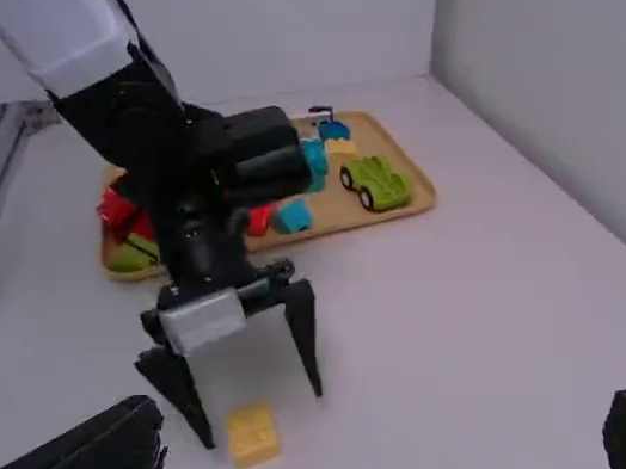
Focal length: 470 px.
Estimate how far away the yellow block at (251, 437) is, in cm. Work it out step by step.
Real span ≈ 4.2 cm
Edge pixels: (244, 407), (258, 464)
Span in the image = √((258 - 244)² + (464 - 407)²) = 59 px
Distance = focal length · real span / span in the image = 470 · 4.2 / 59 = 33.5 cm
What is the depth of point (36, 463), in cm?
6.5
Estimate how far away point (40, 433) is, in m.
0.34
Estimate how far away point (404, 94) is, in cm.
81.6
